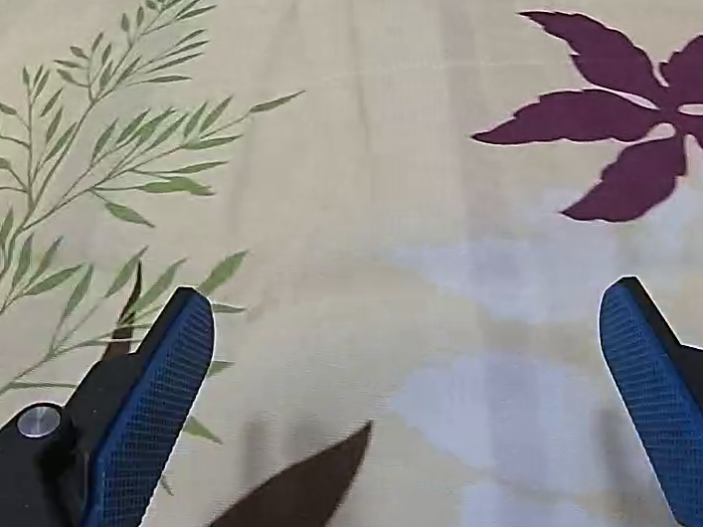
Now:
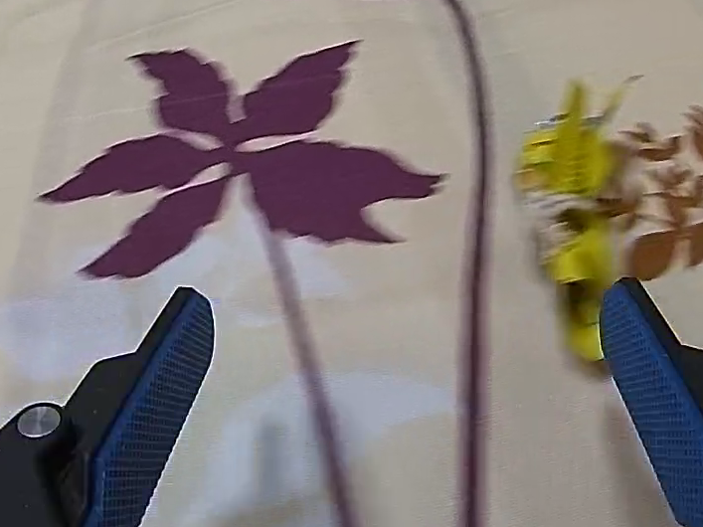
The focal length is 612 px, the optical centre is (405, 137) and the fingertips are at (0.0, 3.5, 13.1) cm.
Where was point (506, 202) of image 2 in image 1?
out of view
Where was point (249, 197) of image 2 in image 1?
out of view
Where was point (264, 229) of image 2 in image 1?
out of view
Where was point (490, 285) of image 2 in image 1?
out of view
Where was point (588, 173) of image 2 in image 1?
out of view
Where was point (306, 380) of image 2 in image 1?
out of view
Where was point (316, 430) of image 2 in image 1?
out of view
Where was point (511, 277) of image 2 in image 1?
out of view
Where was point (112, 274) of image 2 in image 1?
[595, 218]
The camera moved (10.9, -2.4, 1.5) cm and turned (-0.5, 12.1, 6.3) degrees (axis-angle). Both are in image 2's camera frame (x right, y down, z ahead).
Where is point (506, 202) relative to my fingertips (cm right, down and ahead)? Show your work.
Match in image 1: out of view, so can't triangulate
Estimated depth ≈ 18.6 cm
Right of the camera = (x - centre x) × depth / focal length = (506 - 405) × 18.6 / 612 = 3.1 cm
Down from the camera = (y - centre y) × depth / focal length = (202 - 137) × 18.6 / 612 = 2.0 cm
Offset = (right, down, depth) - fingertips = (3.1, 2.0, 18.6) - (0.0, 3.5, 13.1) = (3.1, -1.5, 5.5) cm
Between the fingers? no
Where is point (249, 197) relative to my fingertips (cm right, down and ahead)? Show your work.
Match in image 1: out of view, so can't triangulate
Estimated depth ≈ 19.0 cm
Right of the camera ≈ -5.0 cm
Down from the camera ≈ 1.9 cm
Offset = (right, down, depth) - fingertips = (-5.0, 1.9, 19.0) - (0.0, 3.5, 13.1) = (-5.0, -1.6, 5.9) cm
Between the fingers? no
